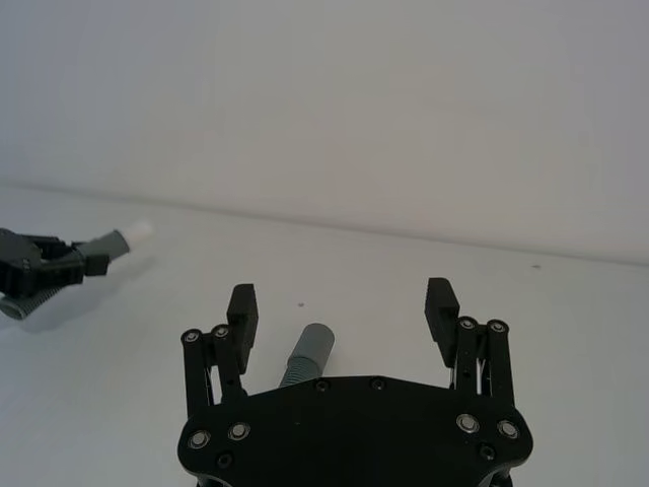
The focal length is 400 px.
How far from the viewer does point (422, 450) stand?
0.099 metres

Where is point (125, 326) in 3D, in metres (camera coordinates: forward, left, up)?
(0.359, 0.183, -0.075)

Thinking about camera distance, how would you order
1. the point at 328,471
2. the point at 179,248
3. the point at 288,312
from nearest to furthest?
1. the point at 328,471
2. the point at 288,312
3. the point at 179,248

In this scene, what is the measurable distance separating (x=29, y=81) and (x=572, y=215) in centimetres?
67.7

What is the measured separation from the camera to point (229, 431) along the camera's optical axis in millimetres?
106

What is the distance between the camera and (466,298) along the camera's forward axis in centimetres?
40.8

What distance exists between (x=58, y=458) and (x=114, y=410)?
4.1cm

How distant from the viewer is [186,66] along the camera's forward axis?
17.46 inches

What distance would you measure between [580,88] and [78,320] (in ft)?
1.720

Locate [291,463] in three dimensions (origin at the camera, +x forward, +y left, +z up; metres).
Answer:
(0.097, 0.009, -0.054)

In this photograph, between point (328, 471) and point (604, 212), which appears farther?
point (604, 212)

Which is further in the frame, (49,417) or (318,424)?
(49,417)

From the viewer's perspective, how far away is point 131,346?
1.111ft

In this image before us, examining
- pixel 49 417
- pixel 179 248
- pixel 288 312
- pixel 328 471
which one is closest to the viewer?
pixel 328 471

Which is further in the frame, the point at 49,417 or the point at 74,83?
the point at 74,83

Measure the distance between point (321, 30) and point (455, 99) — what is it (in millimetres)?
152

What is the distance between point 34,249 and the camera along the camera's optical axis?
309 millimetres

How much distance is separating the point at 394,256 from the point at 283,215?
6.28 inches

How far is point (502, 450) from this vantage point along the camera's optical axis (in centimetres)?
9.8

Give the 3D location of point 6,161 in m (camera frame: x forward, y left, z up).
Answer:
(0.567, 0.460, 0.117)

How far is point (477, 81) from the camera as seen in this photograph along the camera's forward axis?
15.55 inches

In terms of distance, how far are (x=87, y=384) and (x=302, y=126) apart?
32.6cm

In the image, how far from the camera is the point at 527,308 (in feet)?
1.312
